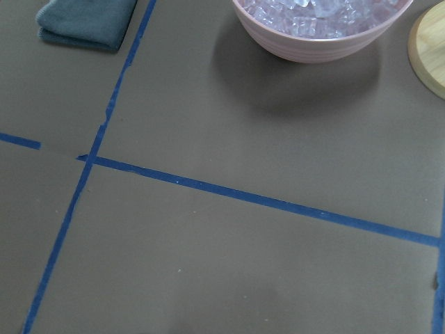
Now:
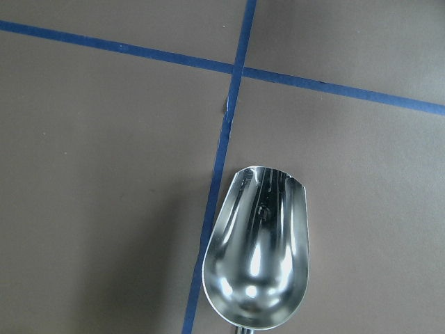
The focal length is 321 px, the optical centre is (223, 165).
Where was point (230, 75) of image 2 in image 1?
[437, 248]
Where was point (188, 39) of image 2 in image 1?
[390, 210]
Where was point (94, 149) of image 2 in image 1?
[295, 319]
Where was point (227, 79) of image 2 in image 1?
[433, 253]
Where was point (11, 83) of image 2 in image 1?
[214, 243]
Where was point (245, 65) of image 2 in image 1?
out of view
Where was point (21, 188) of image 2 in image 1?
out of view
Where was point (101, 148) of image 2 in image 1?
[302, 319]
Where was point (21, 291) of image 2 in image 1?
out of view
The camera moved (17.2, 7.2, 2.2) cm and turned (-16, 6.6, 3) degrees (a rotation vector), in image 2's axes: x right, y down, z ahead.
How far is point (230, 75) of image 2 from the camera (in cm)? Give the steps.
In image 1: (437, 248)
Lens distortion: small
With the camera's turn undone = (437, 248) rotated by (16, -6.6, -3) degrees = (384, 145)
Parallax in x = 384 - 230 = 154 px
Pixels from centre = 384 - 223 = 161 px
Depth = (focal length · move right - pixels from centre · move ahead) / parallax = (321 · 17.2 - 161 · 2.2) / 154 = (5521.2 - 354.2) / 154 = 5167 / 154 = 33.6 cm
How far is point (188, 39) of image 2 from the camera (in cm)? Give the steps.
In image 1: (390, 210)
Lens distortion: small
With the camera's turn undone = (390, 210) rotated by (16, -6.6, -3) degrees = (346, 112)
Parallax in x = 346 - 188 = 158 px
Pixels from centre = 346 - 223 = 123 px
Depth = (focal length · move right - pixels from centre · move ahead) / parallax = (321 · 17.2 - 123 · 2.2) / 158 = (5521.2 - 270.6) / 158 = 5250.6 / 158 = 33.2 cm
